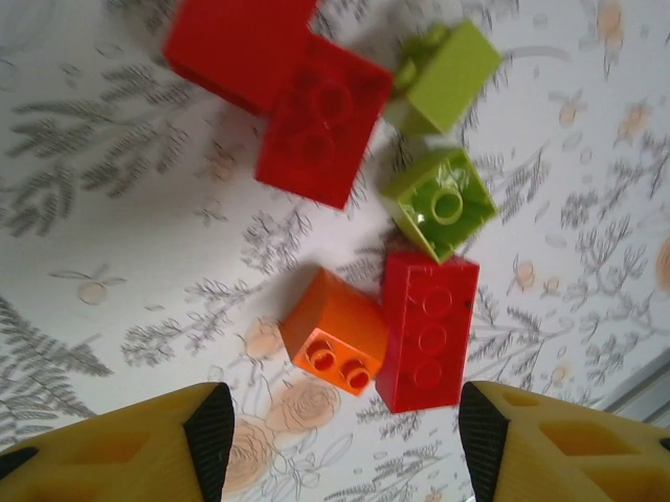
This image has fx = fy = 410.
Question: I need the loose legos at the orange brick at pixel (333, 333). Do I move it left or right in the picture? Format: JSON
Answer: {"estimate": "left"}

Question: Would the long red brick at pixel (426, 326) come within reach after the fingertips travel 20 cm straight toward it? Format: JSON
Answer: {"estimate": true}

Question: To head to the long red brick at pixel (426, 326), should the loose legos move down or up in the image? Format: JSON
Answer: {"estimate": "down"}

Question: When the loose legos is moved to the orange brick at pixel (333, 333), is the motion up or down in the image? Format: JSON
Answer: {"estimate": "down"}

